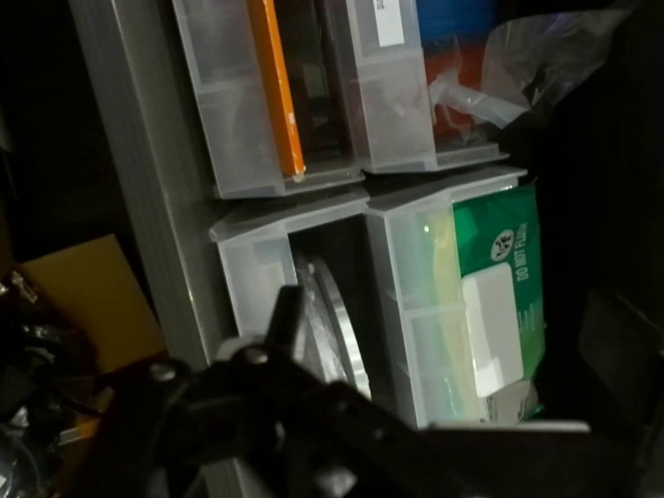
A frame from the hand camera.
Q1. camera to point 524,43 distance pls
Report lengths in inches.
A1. I'd say 15.9 in.

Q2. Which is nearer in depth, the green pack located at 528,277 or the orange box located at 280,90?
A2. The orange box is nearer the lens.

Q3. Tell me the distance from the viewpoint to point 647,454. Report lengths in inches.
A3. Point 647,454 sits about 3.0 in away.

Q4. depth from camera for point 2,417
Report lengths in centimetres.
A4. 53.7 cm or so.

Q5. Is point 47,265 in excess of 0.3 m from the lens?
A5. yes

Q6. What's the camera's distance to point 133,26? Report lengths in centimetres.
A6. Roughly 31.0 cm.

